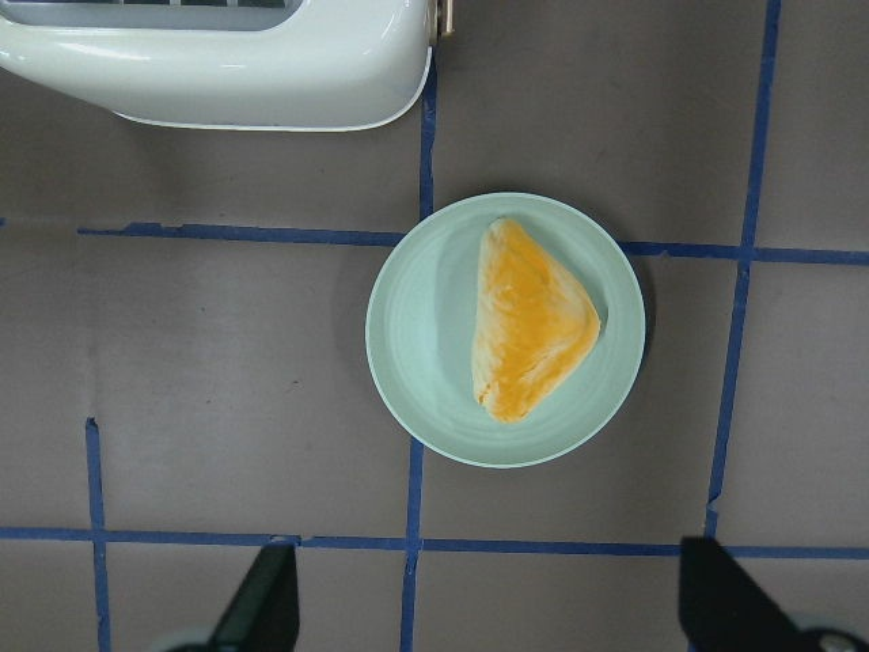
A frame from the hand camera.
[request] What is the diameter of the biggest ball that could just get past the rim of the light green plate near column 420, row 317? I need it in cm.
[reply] 19
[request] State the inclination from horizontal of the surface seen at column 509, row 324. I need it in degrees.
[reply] 14
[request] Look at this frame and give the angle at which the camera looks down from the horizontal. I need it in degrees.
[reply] 80
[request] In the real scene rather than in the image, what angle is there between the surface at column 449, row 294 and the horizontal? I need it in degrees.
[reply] 1
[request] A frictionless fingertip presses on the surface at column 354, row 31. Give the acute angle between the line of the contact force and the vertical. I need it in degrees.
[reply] 12
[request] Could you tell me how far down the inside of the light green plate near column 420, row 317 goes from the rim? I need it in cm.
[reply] 2
